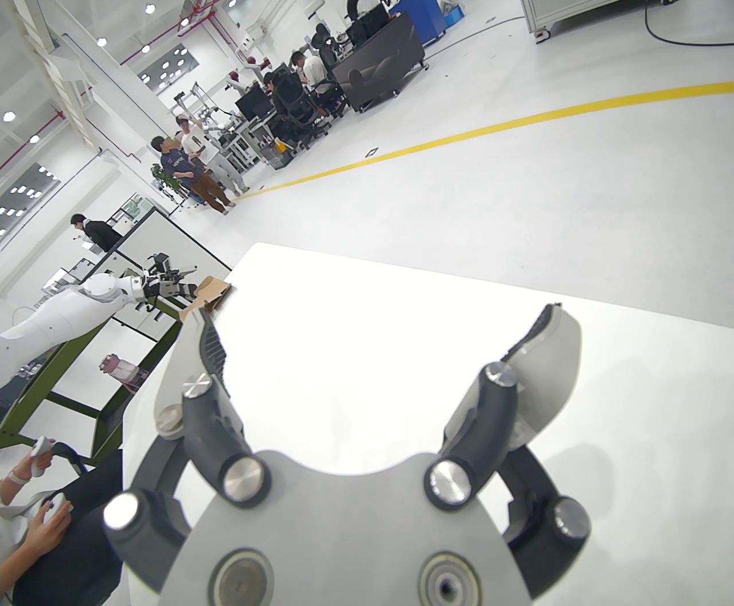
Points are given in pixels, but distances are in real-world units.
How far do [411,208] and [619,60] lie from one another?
4.941 feet

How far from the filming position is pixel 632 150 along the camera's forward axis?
1005 mm

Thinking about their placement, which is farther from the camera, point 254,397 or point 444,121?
point 444,121

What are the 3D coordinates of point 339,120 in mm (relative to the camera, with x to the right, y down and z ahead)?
(-343, -2560, 4126)

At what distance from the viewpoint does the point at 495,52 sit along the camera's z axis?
8.346ft

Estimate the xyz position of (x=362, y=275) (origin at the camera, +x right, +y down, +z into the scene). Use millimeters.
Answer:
(1, -19, 445)

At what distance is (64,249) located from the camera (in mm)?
4493

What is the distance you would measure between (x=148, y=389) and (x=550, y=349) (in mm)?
866

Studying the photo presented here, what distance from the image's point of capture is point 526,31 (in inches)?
97.05

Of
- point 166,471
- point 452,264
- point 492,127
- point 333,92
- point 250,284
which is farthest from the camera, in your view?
point 333,92

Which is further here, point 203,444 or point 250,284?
point 250,284

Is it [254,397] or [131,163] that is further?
[131,163]

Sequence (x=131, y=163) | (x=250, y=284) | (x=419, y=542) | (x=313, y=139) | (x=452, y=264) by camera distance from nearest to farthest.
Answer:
(x=419, y=542)
(x=250, y=284)
(x=452, y=264)
(x=313, y=139)
(x=131, y=163)

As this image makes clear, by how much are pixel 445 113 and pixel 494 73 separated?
0.575 meters

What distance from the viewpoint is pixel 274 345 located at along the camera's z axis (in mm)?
470

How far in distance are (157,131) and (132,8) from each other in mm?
2356

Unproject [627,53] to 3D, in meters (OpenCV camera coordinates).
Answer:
(1.589, -1.393, 1.409)

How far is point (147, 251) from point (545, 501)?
6.487ft

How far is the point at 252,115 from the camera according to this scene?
3779 mm

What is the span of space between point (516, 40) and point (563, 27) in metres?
0.476

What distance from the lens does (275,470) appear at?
0.197 feet

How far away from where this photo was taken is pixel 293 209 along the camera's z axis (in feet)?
9.268

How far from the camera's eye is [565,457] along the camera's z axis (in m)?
0.178
